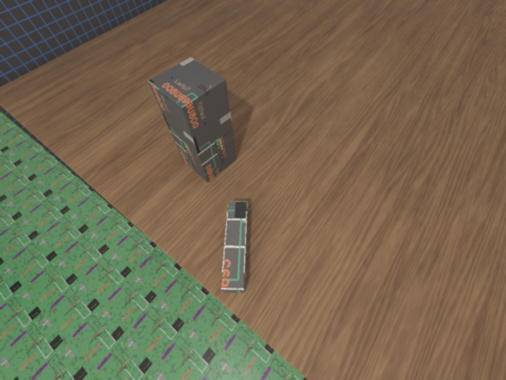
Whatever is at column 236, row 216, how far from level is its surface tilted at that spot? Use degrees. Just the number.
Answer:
0
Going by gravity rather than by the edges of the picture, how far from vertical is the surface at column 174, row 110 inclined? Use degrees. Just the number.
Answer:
0
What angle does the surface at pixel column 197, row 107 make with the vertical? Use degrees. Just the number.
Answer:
0
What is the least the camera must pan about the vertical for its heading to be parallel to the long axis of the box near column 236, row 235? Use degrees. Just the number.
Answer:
4
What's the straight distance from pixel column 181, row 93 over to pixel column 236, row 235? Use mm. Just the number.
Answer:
178
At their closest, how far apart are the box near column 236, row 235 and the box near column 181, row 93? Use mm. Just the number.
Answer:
61
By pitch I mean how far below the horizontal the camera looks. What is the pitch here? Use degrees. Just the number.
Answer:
60
